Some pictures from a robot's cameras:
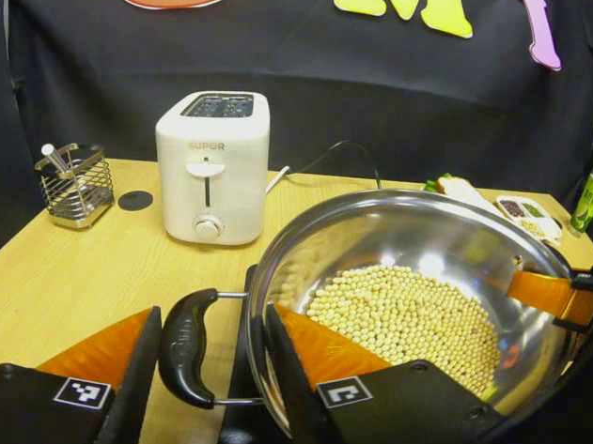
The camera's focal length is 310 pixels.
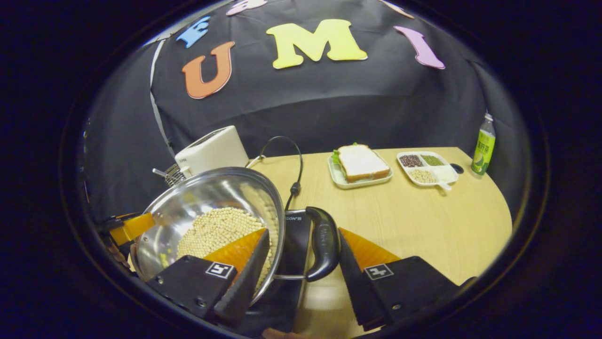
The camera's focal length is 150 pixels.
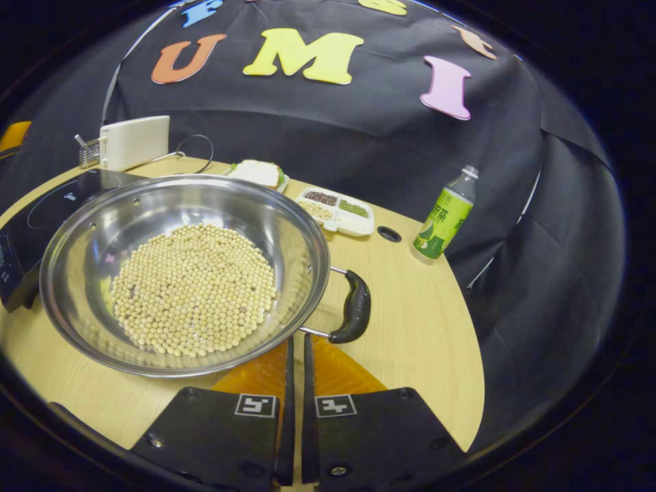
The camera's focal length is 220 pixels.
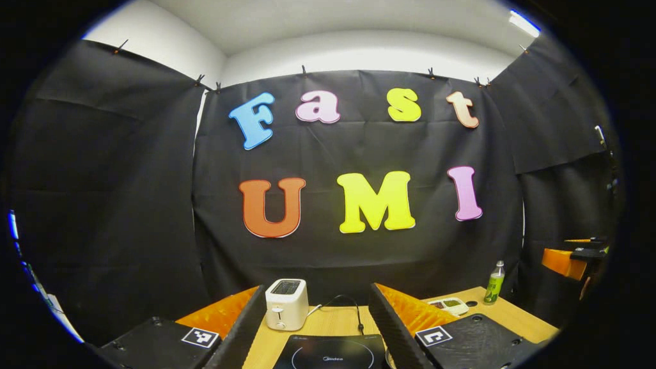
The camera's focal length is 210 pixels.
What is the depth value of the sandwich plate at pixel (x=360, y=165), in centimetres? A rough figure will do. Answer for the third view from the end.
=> 33 centimeters
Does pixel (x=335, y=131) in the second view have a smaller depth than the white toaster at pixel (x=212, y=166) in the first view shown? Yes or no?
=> no
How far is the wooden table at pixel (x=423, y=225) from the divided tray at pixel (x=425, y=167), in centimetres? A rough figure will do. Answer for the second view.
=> 19 centimeters
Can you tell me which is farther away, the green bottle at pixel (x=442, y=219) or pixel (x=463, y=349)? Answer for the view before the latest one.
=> the green bottle at pixel (x=442, y=219)
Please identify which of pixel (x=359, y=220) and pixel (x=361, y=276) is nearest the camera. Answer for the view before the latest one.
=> pixel (x=361, y=276)
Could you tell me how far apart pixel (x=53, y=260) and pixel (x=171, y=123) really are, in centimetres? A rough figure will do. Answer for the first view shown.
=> 22 centimeters
